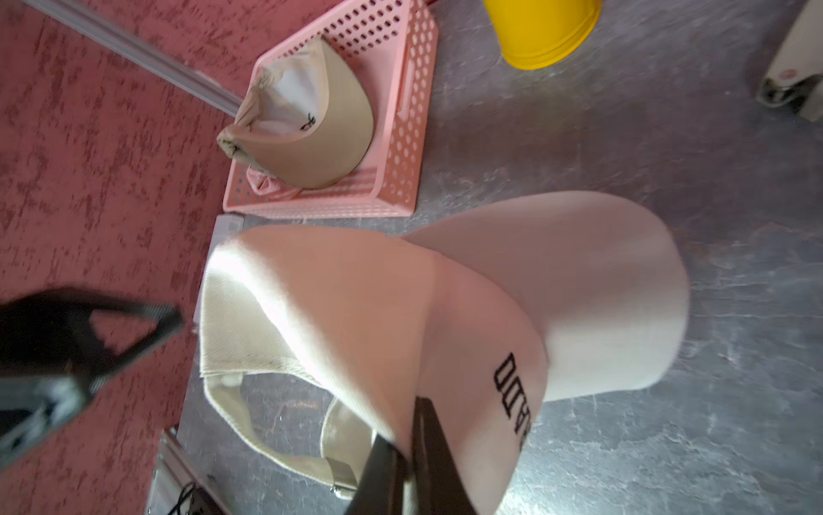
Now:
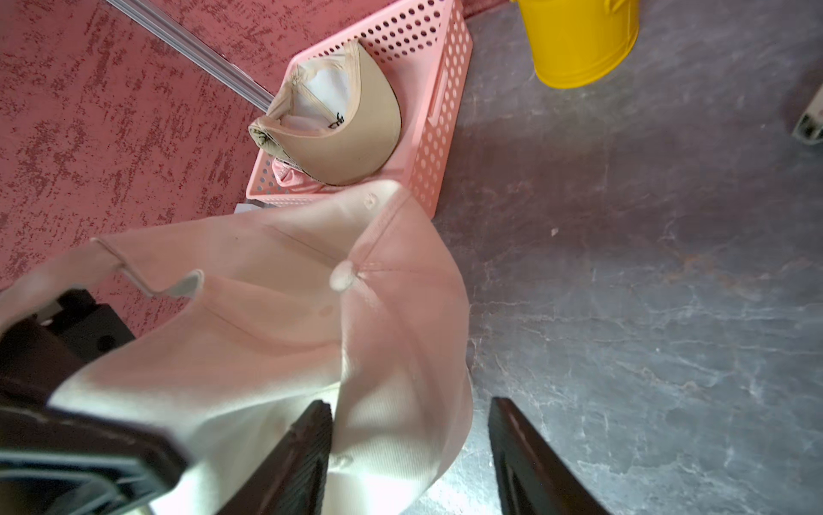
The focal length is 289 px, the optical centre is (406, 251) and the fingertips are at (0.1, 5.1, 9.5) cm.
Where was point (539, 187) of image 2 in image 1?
[515, 173]
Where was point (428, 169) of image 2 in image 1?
[403, 164]
